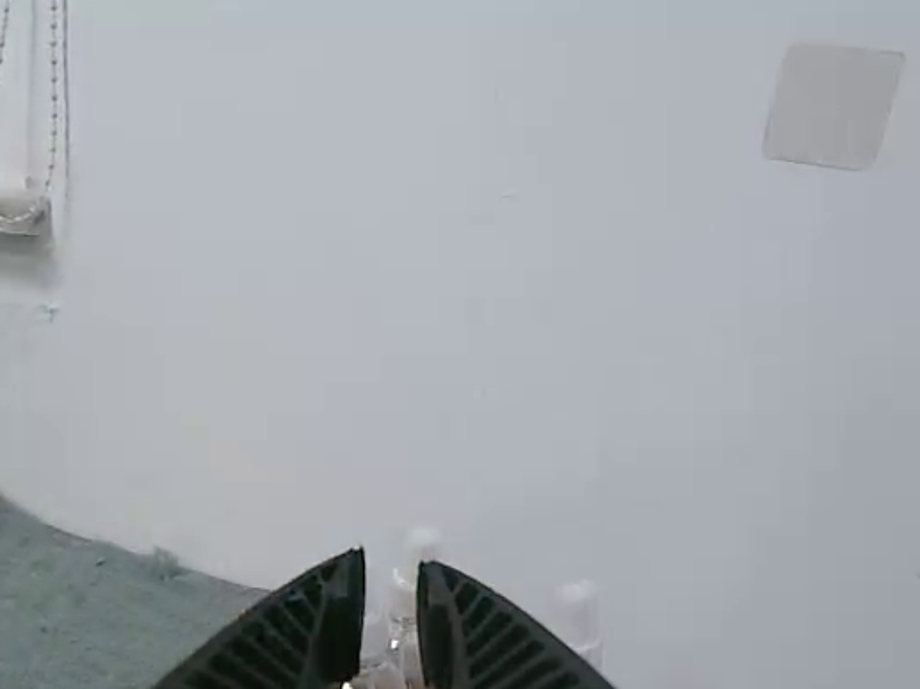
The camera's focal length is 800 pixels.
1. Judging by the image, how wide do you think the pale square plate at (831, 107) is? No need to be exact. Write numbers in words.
three inches
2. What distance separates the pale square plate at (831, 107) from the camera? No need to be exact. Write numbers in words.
twenty inches
